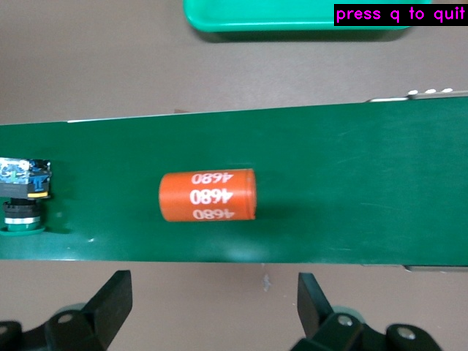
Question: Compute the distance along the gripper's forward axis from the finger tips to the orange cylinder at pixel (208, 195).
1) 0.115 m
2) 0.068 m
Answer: 2

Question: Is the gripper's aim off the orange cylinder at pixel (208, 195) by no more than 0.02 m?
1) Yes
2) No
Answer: 2

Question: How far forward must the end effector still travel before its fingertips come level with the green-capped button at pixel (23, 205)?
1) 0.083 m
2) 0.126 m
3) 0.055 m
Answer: 2

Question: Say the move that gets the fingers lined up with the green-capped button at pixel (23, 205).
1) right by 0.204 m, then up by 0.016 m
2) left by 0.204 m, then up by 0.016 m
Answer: 2

